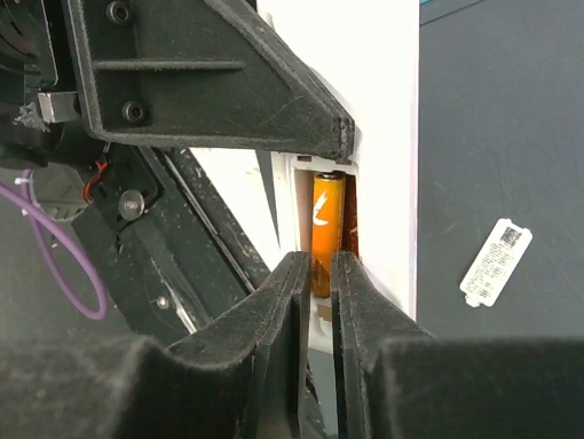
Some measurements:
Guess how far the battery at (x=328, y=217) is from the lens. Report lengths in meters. 0.140 m
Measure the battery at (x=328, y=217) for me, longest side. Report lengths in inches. 1.6 in
